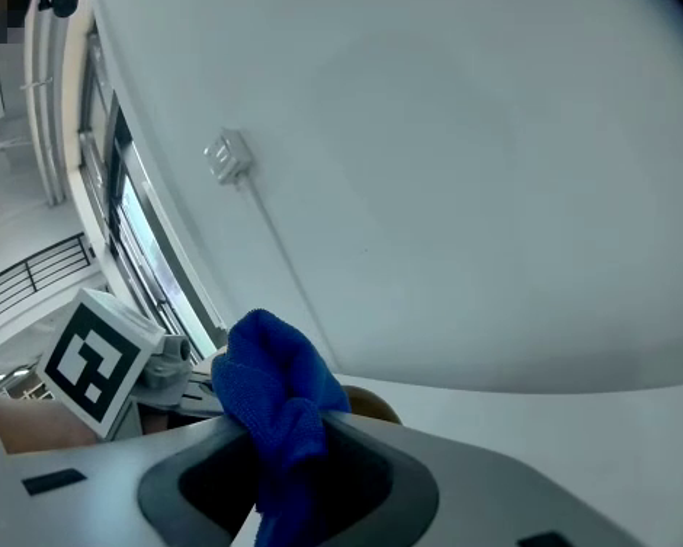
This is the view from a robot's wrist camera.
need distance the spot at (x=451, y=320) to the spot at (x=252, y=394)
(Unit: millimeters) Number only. 325
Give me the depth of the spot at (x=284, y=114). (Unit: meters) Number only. 0.325
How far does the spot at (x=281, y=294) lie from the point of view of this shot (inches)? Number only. 19.1
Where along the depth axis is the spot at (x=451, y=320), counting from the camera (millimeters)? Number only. 329
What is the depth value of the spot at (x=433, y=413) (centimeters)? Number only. 26.8
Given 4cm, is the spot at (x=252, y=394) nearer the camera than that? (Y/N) N.
